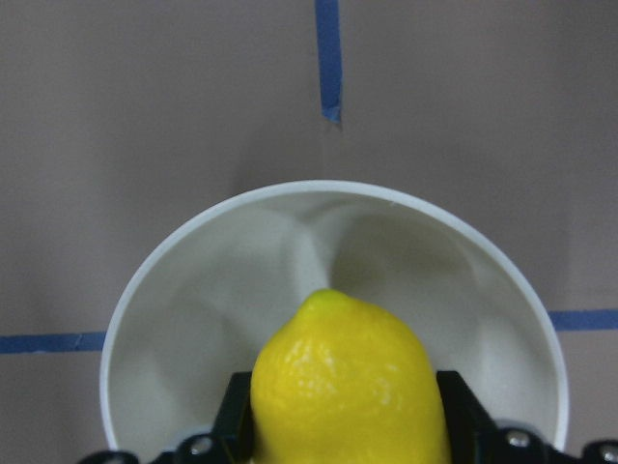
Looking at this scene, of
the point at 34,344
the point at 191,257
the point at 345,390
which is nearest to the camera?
the point at 345,390

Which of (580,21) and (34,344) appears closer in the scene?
(580,21)

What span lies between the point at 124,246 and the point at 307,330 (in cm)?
12.1

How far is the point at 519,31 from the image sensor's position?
7.23 inches

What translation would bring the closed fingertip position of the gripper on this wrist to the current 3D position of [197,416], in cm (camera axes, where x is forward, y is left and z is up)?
(2.7, 5.9, -1.9)

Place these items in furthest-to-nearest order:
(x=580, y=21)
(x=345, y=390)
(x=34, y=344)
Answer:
(x=34, y=344) → (x=580, y=21) → (x=345, y=390)

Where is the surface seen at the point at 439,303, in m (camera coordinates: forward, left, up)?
(0.207, -0.059, -0.033)

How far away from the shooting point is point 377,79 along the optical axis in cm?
19.3

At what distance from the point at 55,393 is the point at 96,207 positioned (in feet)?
0.346

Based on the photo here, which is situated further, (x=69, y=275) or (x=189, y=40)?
(x=69, y=275)

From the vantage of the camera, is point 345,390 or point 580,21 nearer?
point 345,390

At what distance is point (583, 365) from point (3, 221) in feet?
0.943

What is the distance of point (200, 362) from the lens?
0.193 m

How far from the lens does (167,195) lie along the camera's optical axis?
212 mm

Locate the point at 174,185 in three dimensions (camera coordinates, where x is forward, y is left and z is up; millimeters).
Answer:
(211, 64, 22)

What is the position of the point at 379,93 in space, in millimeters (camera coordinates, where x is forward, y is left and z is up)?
(194, -29, 60)

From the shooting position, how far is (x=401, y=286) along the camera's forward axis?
208mm

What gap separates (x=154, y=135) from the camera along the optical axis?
0.207 metres

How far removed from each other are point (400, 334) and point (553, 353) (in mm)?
45

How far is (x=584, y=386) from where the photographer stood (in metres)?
0.208

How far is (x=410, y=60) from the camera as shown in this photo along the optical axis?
0.190m

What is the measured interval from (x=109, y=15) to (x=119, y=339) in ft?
0.470

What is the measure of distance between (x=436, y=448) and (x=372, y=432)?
2.0 cm

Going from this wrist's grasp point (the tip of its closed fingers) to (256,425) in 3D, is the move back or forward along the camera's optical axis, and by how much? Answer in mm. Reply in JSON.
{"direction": "back", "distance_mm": 25}

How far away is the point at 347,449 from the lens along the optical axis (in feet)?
0.405

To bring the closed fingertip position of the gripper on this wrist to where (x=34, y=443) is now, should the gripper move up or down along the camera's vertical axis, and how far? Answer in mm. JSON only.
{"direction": "down", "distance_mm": 59}

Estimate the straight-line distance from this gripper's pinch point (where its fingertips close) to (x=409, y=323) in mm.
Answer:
63
